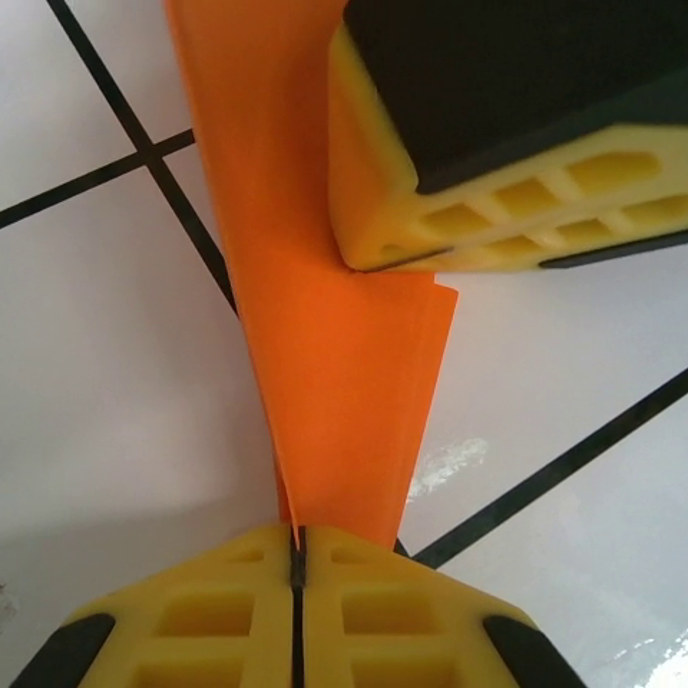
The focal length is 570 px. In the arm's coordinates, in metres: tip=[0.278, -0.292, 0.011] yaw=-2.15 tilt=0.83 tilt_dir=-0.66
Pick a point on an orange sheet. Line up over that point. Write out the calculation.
Orange sheet: at (346, 344)
Going straight down, the gripper lands at: (296, 554)
Gap right in the image ~ 0.009 m
Gap up in the image ~ 0.038 m
Image right, in the arm's axes = (cos(yaw), sin(yaw)) = (cos(-2.15), sin(-2.15)) = (-0.547, -0.837)
Image up, in the arm's axes = (-sin(yaw), cos(yaw)) = (0.837, -0.547)
Move = gap right * image right + gap up * image up = 0.009 * (-0.547, -0.837) + 0.038 * (0.837, -0.547) = (0.027, -0.028) m
Goal = tip + move = (0.278, -0.292) + (0.027, -0.028) = (0.305, -0.320) m
Distance to move = sqrt(0.027**2 + (-0.028)**2) = 0.039 m
Lined up already (within 0.02 m)? 0.039 >= 0.02, so no
